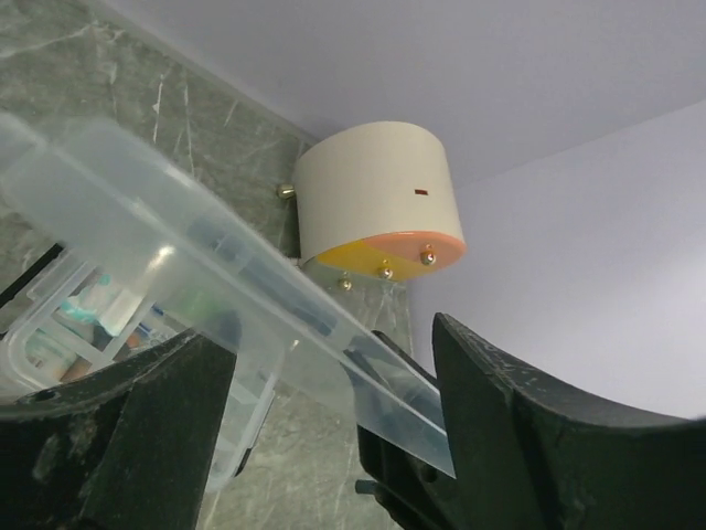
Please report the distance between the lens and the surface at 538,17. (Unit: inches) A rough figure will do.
The camera is 23 inches from the surface at 538,17.

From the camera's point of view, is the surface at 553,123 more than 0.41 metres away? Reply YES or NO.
YES

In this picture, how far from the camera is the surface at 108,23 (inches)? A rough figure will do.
21 inches from the camera.

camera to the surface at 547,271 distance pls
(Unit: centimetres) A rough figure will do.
85 centimetres from the camera.

